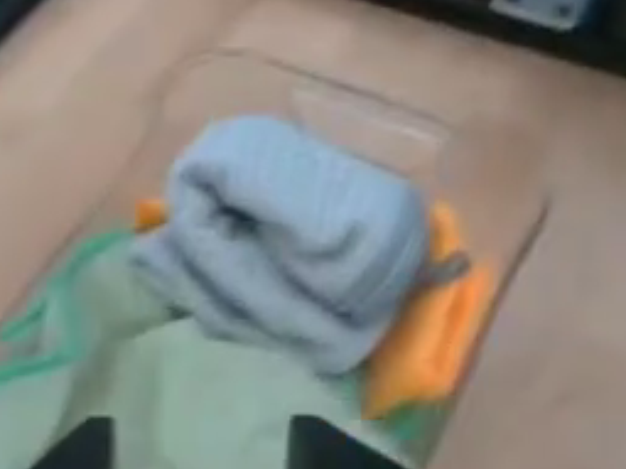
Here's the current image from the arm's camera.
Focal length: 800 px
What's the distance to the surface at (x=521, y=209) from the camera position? roughly 464 mm
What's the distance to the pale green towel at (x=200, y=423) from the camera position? roughly 265 mm
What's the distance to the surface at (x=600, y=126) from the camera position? roughly 507 mm
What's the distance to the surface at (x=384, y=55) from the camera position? roughly 531 mm
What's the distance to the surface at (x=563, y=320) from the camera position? roughly 422 mm
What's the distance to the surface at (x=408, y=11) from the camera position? roughly 556 mm
